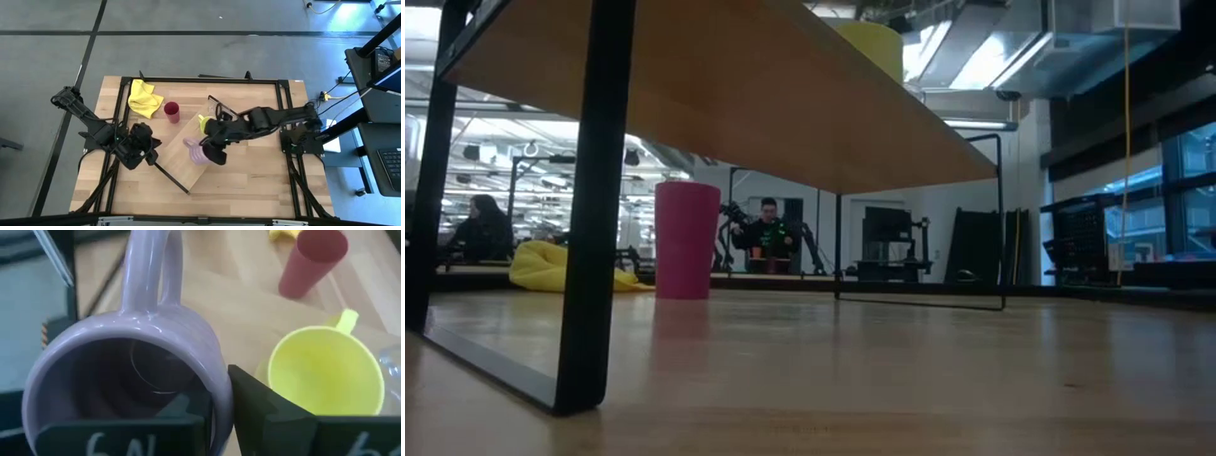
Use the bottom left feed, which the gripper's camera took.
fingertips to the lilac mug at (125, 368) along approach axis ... 0.7 in
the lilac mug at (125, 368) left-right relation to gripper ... left
